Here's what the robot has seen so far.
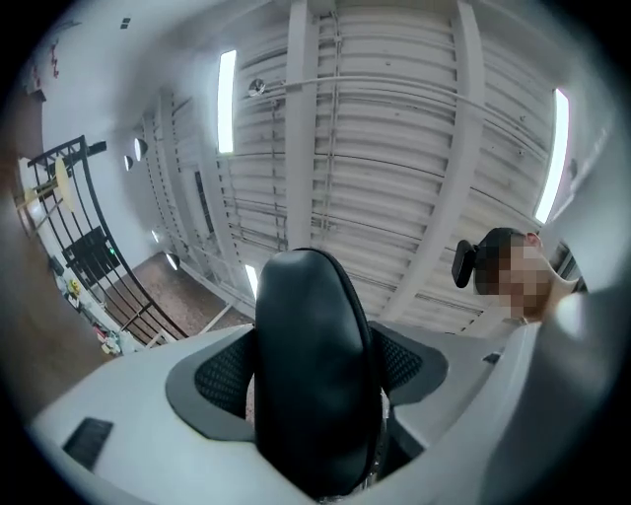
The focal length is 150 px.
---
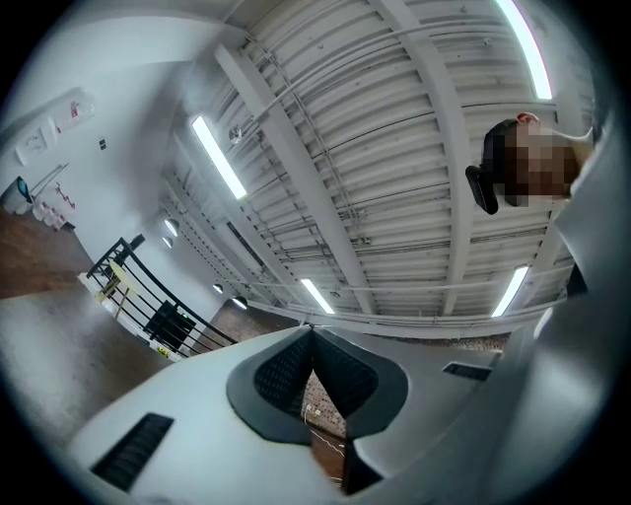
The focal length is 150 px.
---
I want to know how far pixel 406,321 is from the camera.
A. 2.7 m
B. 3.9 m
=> A
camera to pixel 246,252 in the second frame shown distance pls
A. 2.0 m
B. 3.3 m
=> B
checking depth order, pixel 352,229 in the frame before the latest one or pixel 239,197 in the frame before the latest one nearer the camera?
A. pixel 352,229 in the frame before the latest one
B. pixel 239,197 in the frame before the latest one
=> A
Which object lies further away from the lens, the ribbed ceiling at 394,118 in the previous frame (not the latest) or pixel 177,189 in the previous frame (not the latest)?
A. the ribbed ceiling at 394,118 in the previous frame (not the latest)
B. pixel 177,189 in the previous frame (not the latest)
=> B
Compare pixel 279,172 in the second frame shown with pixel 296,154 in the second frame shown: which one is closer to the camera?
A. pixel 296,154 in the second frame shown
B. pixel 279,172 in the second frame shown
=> A
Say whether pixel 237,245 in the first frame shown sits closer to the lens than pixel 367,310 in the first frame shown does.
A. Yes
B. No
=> B
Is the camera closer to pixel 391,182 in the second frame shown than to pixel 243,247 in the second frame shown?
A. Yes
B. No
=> A
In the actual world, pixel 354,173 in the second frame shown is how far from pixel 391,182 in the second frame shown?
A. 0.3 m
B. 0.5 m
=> B
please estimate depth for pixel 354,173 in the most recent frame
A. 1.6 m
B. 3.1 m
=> A
